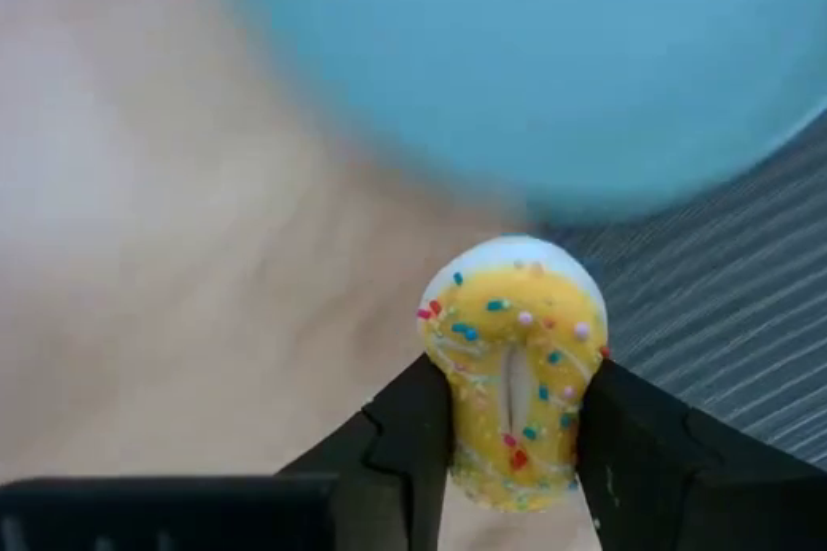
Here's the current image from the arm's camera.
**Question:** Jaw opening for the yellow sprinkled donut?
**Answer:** 3 cm

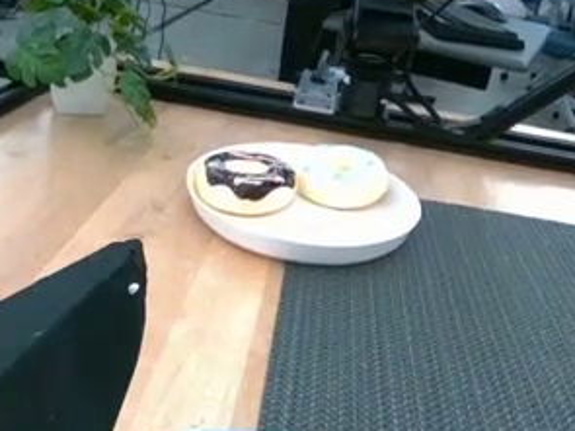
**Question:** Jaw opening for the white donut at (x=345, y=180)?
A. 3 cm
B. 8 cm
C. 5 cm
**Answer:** B.

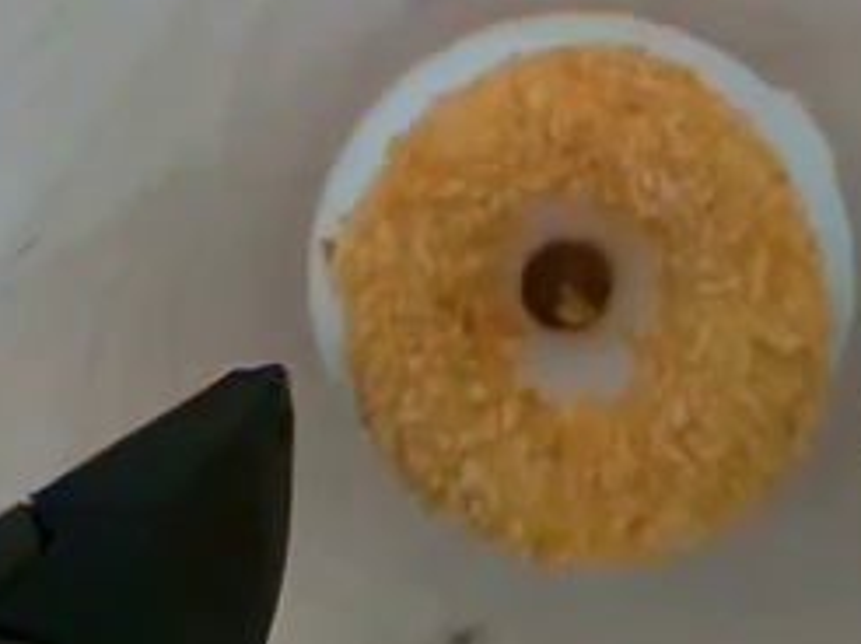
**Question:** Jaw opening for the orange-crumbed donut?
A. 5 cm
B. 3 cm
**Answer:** A.

